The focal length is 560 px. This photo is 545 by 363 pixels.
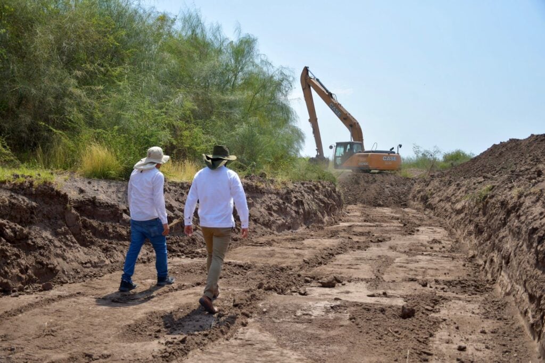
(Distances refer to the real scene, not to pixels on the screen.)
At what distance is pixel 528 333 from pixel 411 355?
1654mm

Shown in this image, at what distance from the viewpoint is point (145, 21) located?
1903 centimetres

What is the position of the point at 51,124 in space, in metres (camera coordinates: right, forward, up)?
(-5.56, 14.13, 1.43)

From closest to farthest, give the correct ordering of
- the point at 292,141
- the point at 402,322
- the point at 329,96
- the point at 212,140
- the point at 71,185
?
the point at 402,322, the point at 71,185, the point at 212,140, the point at 292,141, the point at 329,96

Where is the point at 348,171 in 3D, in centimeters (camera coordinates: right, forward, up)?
(437, 3231, 57)

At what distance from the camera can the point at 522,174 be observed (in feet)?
47.8

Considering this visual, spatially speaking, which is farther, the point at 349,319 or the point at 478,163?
the point at 478,163

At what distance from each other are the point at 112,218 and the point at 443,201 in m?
13.9

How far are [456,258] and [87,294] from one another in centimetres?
712

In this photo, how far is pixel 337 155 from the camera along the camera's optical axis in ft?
109

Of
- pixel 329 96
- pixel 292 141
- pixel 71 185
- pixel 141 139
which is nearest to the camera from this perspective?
pixel 71 185

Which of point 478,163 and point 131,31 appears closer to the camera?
point 131,31

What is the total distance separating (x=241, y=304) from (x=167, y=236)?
13.9 feet

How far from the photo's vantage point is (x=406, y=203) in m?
25.6

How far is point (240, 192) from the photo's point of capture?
687 cm

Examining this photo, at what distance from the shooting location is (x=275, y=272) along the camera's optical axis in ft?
29.6

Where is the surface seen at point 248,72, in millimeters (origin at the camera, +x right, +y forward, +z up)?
(-1072, 24828, 4843)

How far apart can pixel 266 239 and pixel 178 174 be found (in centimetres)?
261

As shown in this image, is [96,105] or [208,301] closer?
[208,301]

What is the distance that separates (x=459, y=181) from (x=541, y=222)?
14.7 m

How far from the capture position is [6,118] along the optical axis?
13875 millimetres

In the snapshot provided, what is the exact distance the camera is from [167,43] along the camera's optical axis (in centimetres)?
2161

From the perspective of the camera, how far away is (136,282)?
26.2 feet
